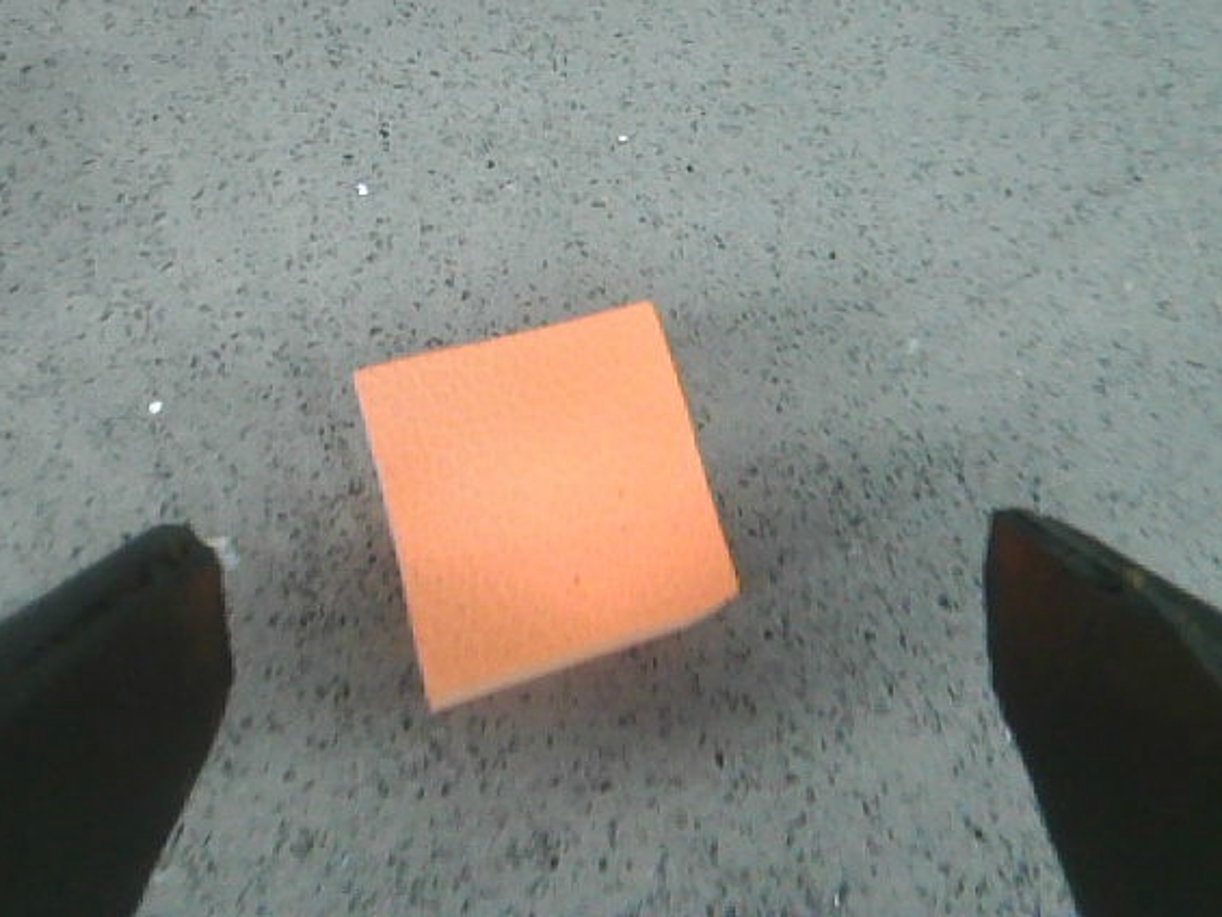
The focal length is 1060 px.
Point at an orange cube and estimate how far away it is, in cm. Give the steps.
Pixel: (561, 539)
Edges: (509, 335), (587, 659)
Size in the image = √((587 - 509)² + (659 - 335)²) = 333 px
Physical size ≈ 6.1 cm
Distance from the camera = focal length × physical size / size in the image = 1060 × 6.1 / 333 = 19.4 cm
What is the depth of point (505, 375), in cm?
20.0
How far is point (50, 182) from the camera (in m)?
0.267
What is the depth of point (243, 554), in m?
0.242
